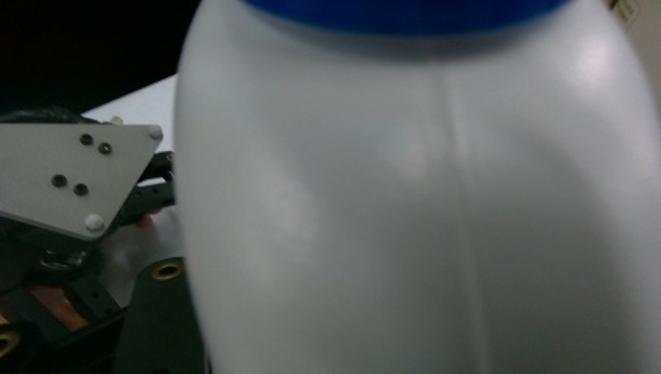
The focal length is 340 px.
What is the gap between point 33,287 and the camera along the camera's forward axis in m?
0.148

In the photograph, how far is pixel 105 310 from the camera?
164 mm

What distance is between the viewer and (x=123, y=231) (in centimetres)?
25.7

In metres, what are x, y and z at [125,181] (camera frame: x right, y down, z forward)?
(-0.087, -0.002, 0.143)

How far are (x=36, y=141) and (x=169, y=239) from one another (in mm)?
138

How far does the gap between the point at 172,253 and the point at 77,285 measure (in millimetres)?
86

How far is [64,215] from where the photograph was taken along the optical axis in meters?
0.124

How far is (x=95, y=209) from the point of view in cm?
13.1

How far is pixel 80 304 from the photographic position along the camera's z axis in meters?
0.161

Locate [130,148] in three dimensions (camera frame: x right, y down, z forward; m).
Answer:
(-0.089, -0.017, 0.150)

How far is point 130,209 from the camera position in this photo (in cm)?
19.7

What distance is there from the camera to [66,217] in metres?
0.124

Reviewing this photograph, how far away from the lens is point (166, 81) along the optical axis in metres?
0.367

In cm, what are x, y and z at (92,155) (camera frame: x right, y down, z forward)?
(-9.7, -1.3, 13.8)

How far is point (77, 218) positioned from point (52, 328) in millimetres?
58

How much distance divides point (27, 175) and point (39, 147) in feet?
0.040
